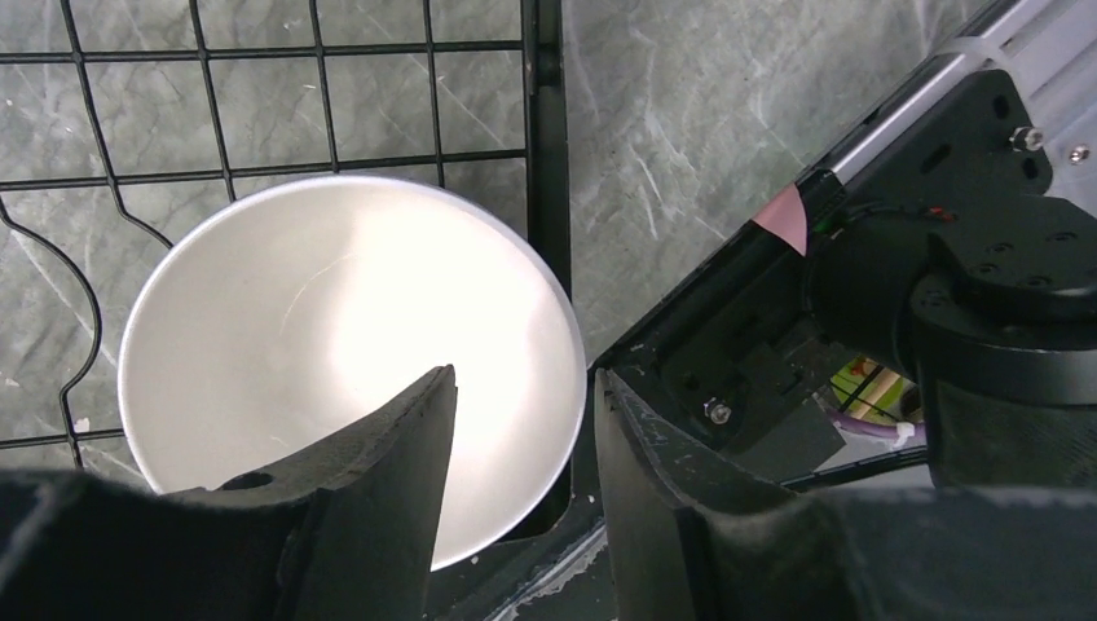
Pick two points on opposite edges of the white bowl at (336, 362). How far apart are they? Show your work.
True size ~ 11.5 cm
Edges: (138, 295), (581, 421)
Size in the image = sqrt((581 - 138)**2 + (421 - 295)**2) = 461 px
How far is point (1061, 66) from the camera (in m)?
0.250
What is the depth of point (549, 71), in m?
0.161
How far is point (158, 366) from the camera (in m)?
0.137
